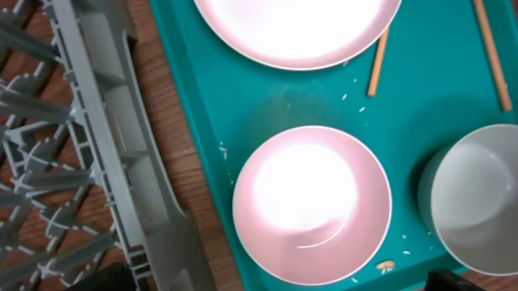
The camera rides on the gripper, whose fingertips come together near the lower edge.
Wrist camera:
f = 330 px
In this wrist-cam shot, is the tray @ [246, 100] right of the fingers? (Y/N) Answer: N
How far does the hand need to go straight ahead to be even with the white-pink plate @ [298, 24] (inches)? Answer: 9.5
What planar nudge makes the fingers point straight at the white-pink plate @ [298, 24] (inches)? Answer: right 0.6, then up 2.1
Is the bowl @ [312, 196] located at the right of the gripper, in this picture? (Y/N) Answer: Y
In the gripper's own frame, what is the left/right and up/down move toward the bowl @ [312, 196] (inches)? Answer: right 1.1, then down 3.2
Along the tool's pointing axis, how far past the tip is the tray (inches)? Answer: 8.4
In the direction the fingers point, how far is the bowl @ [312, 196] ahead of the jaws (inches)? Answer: 7.0
